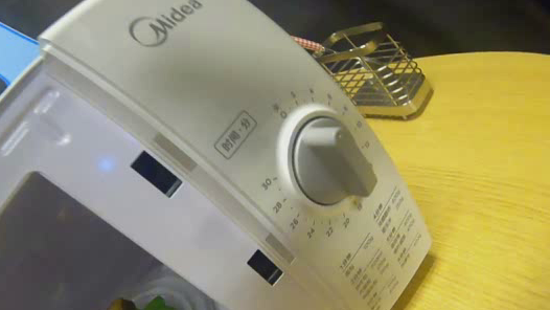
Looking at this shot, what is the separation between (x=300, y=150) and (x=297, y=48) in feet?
0.166

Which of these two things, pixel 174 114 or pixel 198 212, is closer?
pixel 174 114

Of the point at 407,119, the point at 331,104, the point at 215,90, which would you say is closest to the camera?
the point at 215,90

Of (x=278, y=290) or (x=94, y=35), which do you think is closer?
(x=94, y=35)

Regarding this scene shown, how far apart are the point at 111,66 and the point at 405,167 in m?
0.271

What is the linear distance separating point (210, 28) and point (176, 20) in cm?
1.3

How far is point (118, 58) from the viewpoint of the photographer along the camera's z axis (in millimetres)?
103

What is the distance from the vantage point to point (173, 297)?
24.3 centimetres

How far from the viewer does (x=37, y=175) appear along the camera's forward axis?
0.108 m

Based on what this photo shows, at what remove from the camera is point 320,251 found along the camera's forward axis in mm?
148

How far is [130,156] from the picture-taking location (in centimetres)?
12.2

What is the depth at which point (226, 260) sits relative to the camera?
0.479 ft

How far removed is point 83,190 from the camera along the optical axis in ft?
0.371

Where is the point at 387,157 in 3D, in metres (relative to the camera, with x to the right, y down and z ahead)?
(0.058, -0.002, 0.171)

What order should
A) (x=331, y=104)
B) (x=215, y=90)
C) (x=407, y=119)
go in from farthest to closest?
1. (x=407, y=119)
2. (x=331, y=104)
3. (x=215, y=90)

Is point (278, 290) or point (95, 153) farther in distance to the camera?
point (278, 290)

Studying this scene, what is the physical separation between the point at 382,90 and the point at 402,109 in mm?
32

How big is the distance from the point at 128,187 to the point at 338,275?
4.19 inches

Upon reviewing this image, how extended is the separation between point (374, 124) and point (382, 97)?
46mm

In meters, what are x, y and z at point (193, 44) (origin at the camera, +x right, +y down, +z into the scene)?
(-0.024, -0.046, 0.117)

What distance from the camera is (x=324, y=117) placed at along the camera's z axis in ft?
0.470

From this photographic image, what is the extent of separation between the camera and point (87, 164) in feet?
0.373

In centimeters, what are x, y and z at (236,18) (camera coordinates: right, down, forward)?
(-0.8, -6.3, 12.8)
